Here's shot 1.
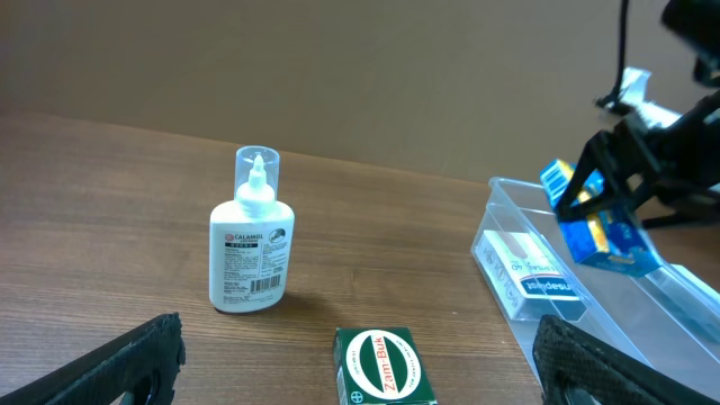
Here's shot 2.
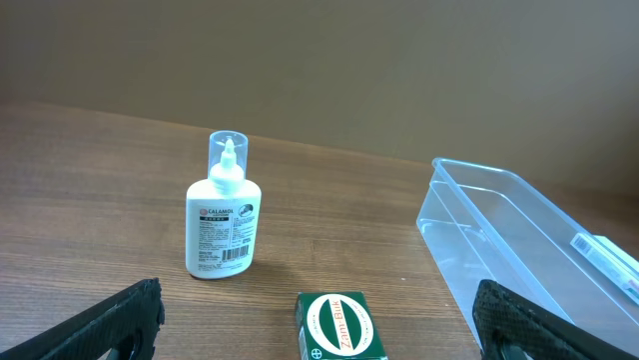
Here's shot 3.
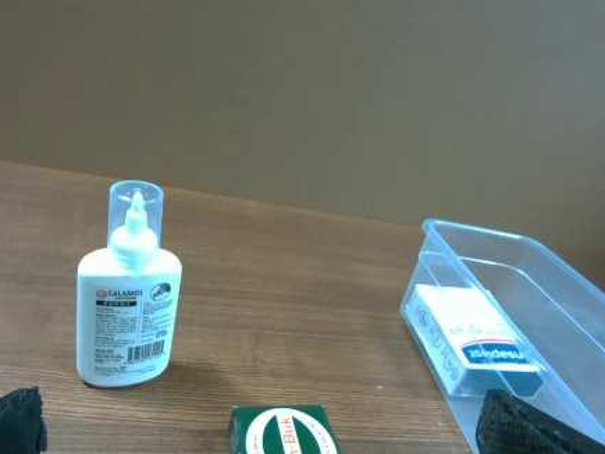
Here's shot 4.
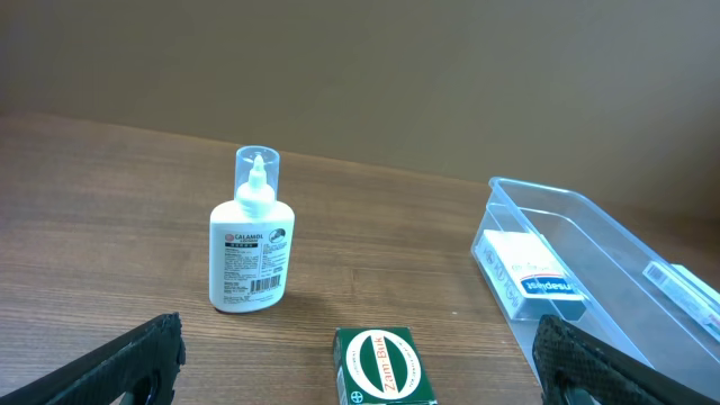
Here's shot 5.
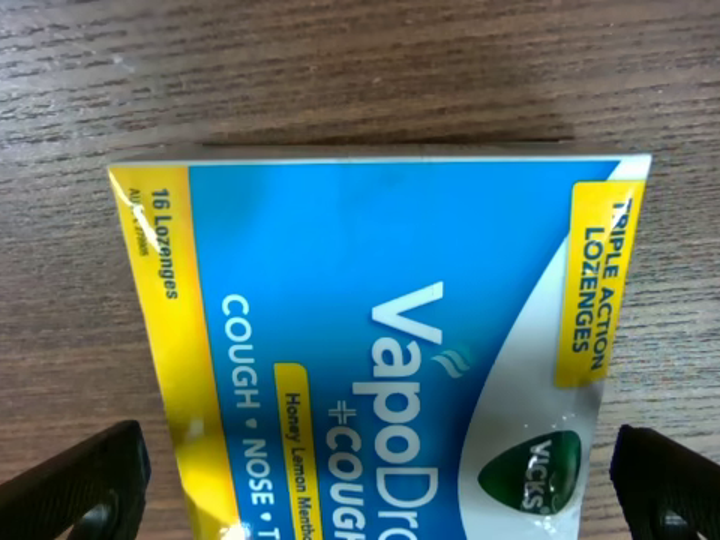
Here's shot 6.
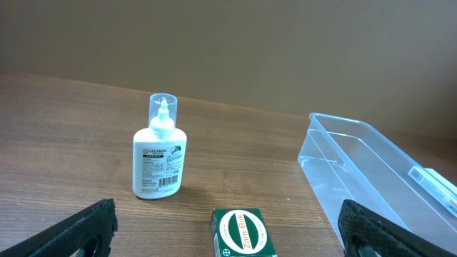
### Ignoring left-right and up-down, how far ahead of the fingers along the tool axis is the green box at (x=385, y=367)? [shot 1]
In the gripper's forward direction, the gap from the tips to the green box at (x=385, y=367) measures 113 millimeters.

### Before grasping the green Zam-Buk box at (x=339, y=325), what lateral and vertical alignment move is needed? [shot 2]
To line the gripper up with the green Zam-Buk box at (x=339, y=325), it should move 17 millimeters to the right and 150 millimeters down.

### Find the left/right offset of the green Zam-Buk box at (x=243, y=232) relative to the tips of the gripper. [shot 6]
For the fingers to line up with the green Zam-Buk box at (x=243, y=232), the hand should shift 17 millimeters to the right.

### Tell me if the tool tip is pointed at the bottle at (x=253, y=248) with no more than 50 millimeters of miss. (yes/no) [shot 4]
No

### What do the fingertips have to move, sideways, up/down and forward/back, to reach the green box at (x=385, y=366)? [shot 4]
Measured from the fingertips in the gripper frame, the green box at (x=385, y=366) lies 18 millimeters to the right, 149 millimeters down and 114 millimeters forward.

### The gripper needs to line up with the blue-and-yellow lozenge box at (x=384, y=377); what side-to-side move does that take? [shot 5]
I need to move sideways to line up with the blue-and-yellow lozenge box at (x=384, y=377), and the move is 1 millimeter to the left.

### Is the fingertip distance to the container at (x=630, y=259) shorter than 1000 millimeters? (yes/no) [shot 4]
Yes

